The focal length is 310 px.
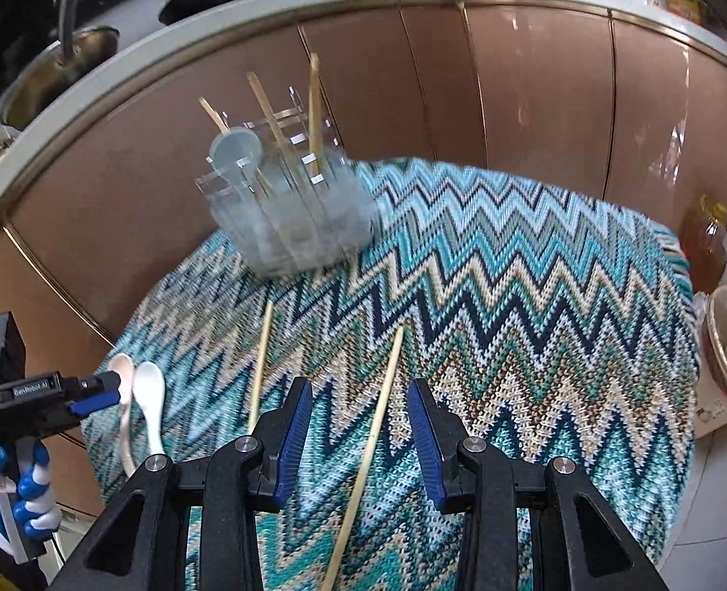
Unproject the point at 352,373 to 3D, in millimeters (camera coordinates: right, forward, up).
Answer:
(-8, 214, -55)

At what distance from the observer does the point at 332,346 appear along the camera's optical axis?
0.235m

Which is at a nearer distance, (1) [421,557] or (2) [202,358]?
(1) [421,557]

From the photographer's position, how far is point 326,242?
0.913 feet

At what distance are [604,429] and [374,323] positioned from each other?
187mm

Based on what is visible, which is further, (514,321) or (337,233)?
(337,233)

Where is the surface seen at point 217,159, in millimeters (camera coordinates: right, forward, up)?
(-131, 235, 124)

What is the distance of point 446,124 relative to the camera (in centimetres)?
75.2

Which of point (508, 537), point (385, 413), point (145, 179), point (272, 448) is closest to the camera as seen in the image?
point (508, 537)

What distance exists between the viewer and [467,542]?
48 millimetres

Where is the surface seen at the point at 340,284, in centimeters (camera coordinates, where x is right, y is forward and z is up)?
(-2.1, 28.0, 1.0)

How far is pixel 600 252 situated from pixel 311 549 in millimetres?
328

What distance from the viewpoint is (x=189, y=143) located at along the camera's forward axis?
1.192 ft

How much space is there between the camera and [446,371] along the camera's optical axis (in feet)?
0.642

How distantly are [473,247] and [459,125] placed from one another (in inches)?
28.68

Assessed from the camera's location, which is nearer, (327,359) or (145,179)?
(327,359)

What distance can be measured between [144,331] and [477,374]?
38.4 centimetres

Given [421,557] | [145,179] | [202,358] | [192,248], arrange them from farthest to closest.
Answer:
[192,248] > [145,179] > [202,358] > [421,557]

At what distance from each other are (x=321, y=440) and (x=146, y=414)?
187mm

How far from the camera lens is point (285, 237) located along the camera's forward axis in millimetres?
270

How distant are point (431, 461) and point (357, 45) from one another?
0.676 meters

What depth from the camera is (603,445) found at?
0.411 feet

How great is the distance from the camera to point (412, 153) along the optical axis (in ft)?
2.334
